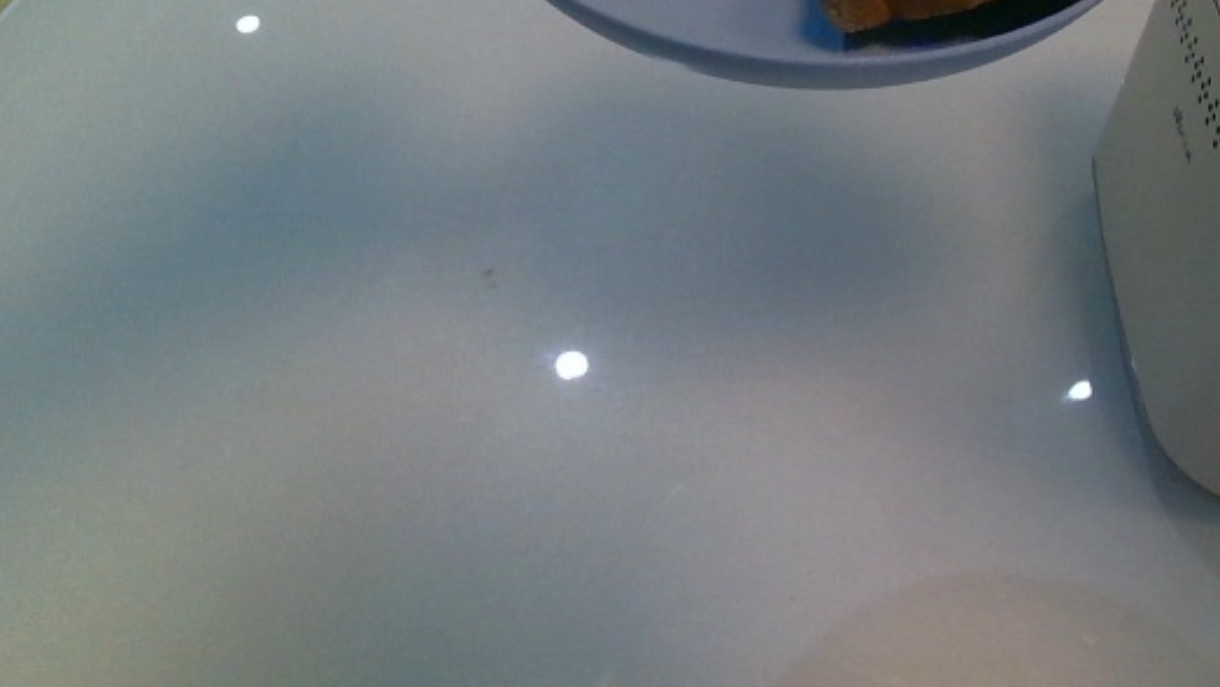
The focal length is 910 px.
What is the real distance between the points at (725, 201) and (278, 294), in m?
0.266
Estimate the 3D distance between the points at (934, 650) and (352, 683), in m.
0.251
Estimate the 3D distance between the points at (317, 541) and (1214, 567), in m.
0.425
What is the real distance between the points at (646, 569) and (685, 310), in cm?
15.1
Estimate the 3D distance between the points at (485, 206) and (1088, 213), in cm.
36.0
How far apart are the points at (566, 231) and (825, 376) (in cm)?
17.2
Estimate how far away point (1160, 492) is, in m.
0.429
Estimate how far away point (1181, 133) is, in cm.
40.1
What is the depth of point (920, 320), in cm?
49.3
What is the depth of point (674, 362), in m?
0.482
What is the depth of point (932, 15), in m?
0.218
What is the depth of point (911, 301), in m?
0.520
